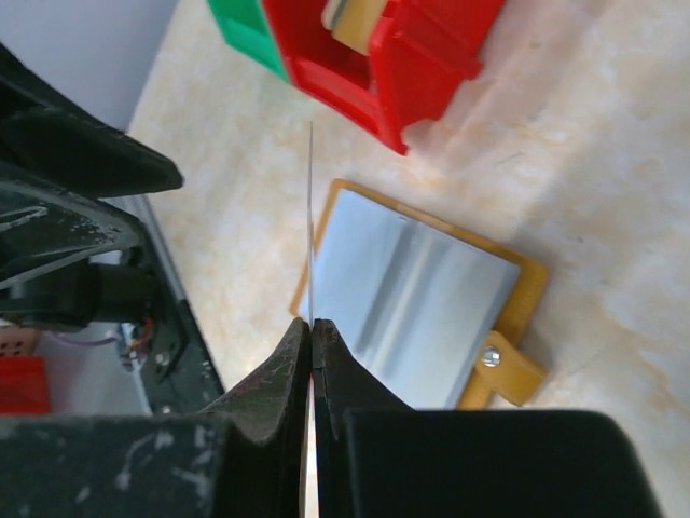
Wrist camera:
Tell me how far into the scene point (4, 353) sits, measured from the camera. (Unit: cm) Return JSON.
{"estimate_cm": 78.7}
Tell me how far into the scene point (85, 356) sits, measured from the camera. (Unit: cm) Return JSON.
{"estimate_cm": 63.8}
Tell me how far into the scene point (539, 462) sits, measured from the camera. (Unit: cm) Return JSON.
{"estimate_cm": 3.2}
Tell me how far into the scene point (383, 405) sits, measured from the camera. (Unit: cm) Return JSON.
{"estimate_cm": 8.0}
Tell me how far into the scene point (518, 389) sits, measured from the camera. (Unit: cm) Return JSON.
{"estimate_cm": 21.4}
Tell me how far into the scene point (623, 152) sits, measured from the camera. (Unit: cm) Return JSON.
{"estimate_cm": 20.7}
